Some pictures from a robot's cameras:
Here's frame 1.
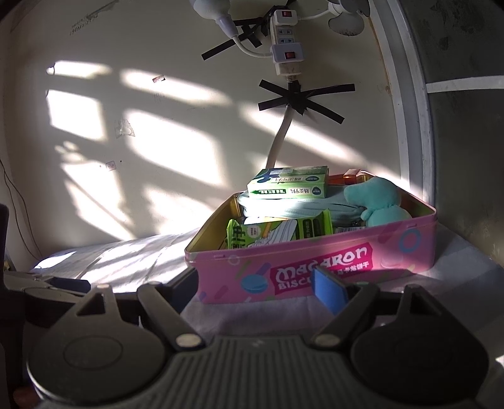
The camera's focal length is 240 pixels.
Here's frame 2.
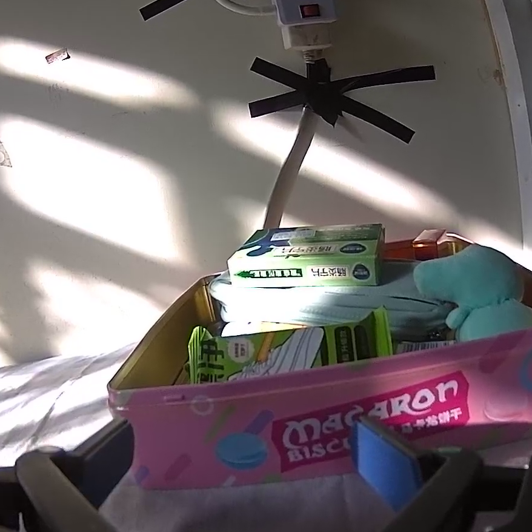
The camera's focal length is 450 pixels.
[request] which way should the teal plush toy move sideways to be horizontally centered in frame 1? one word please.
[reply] Left.
